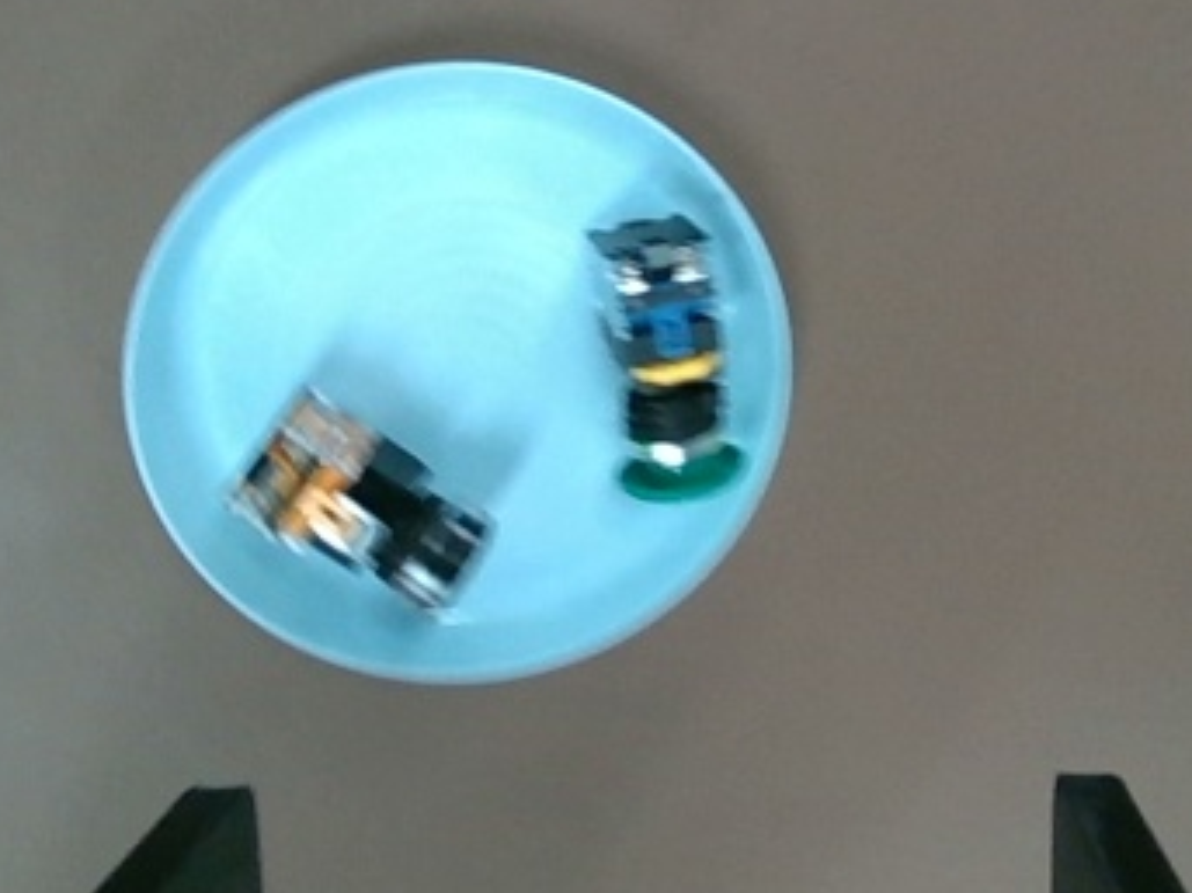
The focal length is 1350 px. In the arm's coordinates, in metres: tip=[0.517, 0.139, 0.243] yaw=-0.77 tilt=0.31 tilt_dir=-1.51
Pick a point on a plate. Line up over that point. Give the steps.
Plate: at (231, 321)
Where the gripper would land: (520, 281)
Offset right in the picture ≈ -0.081 m
Offset up in the picture ≈ -0.004 m
Picture right, in the arm's axes = (cos(yaw), sin(yaw)) = (cos(-0.77), sin(-0.77)) = (0.718, -0.696)
Picture up, in the arm's axes = (-sin(yaw), cos(yaw)) = (0.696, 0.718)
Move = offset right × picture right + offset up × picture up = -0.081 × (0.718, -0.696) + (-0.004) × (0.696, 0.718) = (-0.061, 0.054) m
Goal = tip + move = (0.517, 0.139) + (-0.061, 0.054) = (0.456, 0.193) m
Length of the move = √((-0.061)² + 0.054²) = 0.081 m
Lined up already (within 0.02 m)? 0.081 ≥ 0.02, so no
